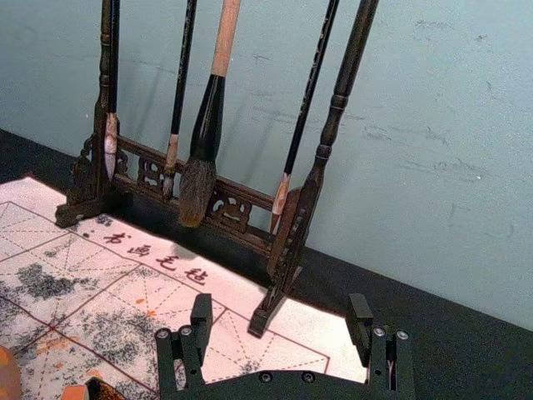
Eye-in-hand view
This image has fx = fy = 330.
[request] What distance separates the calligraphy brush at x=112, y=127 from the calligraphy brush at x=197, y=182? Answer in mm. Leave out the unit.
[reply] 127
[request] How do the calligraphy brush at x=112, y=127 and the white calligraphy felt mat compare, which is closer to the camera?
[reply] white calligraphy felt mat
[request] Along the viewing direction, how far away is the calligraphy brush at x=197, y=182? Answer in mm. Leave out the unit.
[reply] 292
